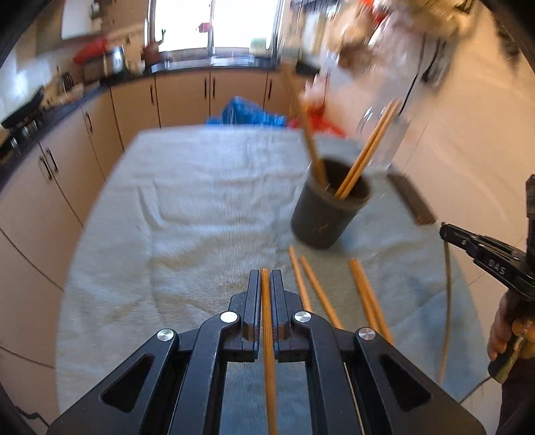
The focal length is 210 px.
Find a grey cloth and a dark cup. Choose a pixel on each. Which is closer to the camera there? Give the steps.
Grey cloth: at (196, 207), depth ≈ 30.2 cm
Dark cup: at (320, 218), depth ≈ 24.4 cm
Depths: 24.4 < 30.2
Answer: dark cup
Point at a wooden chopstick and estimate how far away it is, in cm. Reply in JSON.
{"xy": [300, 286], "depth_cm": 24.1}
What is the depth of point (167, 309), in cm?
19.8
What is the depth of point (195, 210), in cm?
29.8
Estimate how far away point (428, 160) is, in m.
0.472
